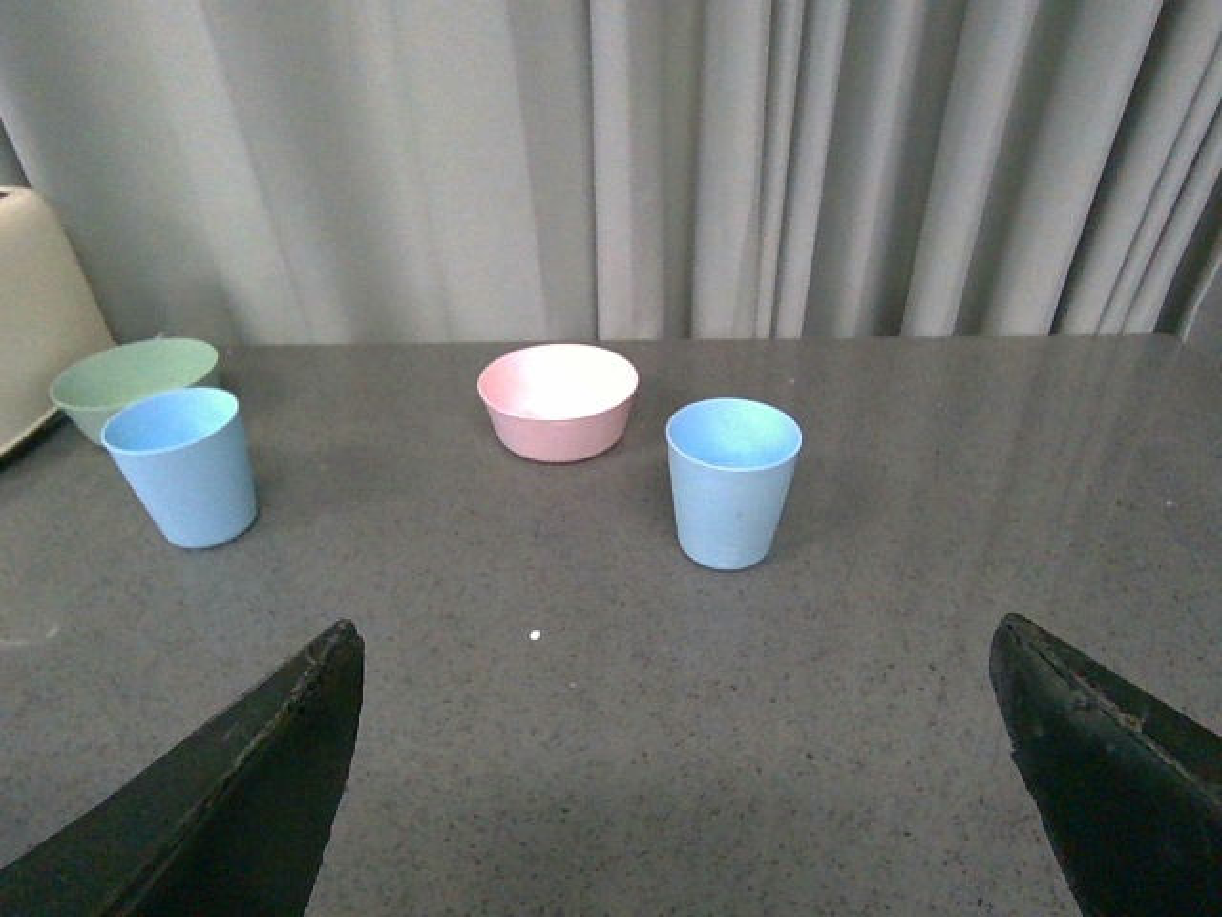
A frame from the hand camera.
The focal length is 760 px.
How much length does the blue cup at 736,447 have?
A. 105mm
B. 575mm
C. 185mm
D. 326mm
A
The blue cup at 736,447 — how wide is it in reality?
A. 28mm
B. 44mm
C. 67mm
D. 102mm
C
